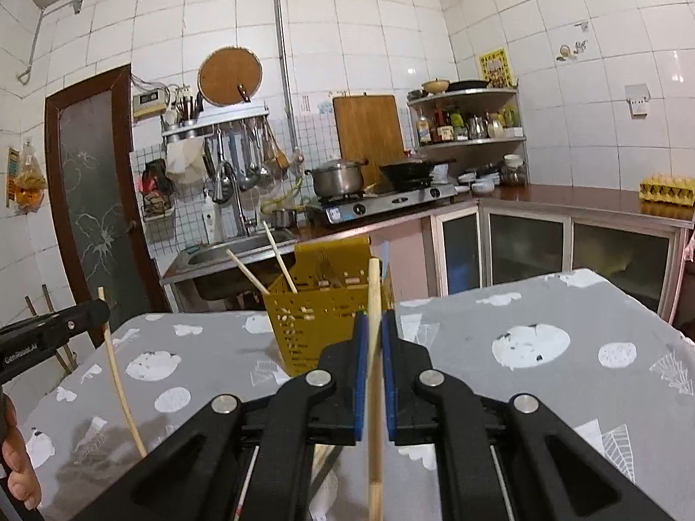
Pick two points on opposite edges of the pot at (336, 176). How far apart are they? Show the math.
Physical size: about 16.9 cm
Edges: (335, 159), (340, 195)
Size in pixels = sqrt((340 - 335)^2 + (195 - 159)^2) = 36 px
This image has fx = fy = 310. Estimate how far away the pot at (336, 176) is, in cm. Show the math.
Distance = focal length * physical size / size in pixels = 310 * 16.9 / 36 = 145.5 cm
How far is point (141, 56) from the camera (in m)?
1.12
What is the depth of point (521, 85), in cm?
163.5
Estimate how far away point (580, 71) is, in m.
1.23
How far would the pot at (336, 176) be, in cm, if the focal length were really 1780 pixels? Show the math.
Distance = focal length * physical size / size in pixels = 1780 * 16.9 / 36 = 835.6 cm
